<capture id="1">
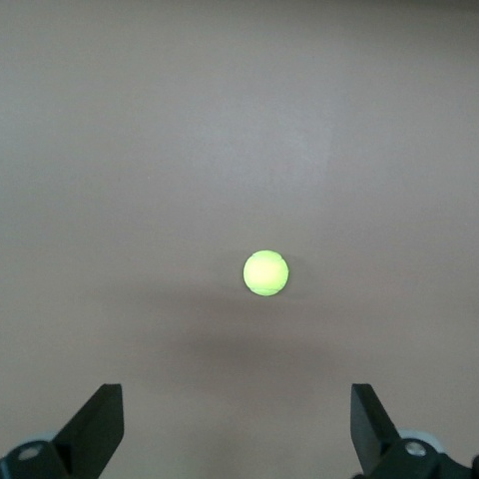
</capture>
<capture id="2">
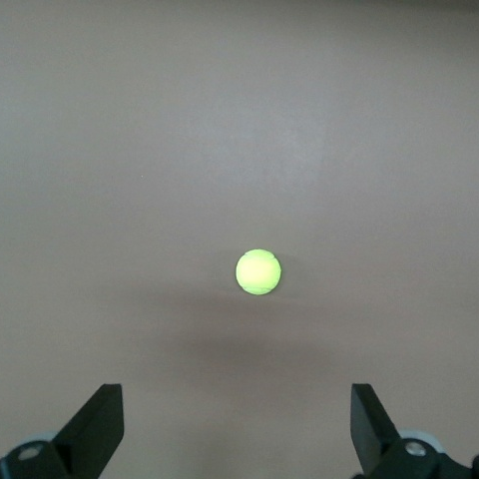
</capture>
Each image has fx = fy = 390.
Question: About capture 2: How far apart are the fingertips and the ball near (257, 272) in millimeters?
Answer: 385

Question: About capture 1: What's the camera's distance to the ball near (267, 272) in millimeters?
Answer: 548

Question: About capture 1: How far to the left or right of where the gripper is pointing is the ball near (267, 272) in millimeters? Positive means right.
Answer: 16

